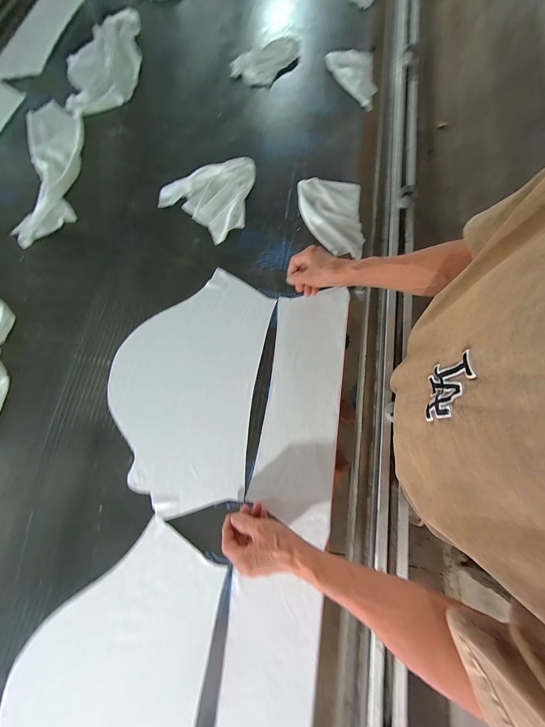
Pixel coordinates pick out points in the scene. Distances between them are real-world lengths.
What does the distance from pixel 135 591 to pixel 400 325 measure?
0.67 metres

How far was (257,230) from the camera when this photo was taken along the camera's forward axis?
583mm

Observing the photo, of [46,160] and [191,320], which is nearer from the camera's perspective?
[191,320]

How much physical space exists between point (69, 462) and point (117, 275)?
390mm

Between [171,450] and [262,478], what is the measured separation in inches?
6.89

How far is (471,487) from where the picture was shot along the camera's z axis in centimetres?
21.4

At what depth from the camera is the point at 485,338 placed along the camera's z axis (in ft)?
0.71

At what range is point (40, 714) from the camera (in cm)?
36.0

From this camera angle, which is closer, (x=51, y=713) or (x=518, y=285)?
(x=518, y=285)

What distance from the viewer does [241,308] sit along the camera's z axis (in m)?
0.54

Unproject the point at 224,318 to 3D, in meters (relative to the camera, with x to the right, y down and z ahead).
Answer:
(-0.104, -0.097, 0.539)

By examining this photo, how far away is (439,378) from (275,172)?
686 millimetres

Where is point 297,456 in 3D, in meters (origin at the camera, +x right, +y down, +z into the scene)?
(0.047, 0.173, 0.460)

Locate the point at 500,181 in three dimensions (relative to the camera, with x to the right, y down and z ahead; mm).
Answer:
(1196, -958, 1307)

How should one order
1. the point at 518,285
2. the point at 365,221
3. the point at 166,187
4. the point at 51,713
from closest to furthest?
1. the point at 518,285
2. the point at 51,713
3. the point at 166,187
4. the point at 365,221

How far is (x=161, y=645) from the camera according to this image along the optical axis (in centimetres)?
38.9

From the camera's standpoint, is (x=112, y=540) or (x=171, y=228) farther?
(x=171, y=228)

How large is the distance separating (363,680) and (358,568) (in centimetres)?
20.7

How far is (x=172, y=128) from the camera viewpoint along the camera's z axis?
2.364 feet

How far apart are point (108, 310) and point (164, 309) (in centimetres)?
11.8

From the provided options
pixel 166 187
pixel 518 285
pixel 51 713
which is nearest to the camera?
pixel 518 285

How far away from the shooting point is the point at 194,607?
40.3 cm

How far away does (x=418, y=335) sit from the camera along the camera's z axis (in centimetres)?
36.2
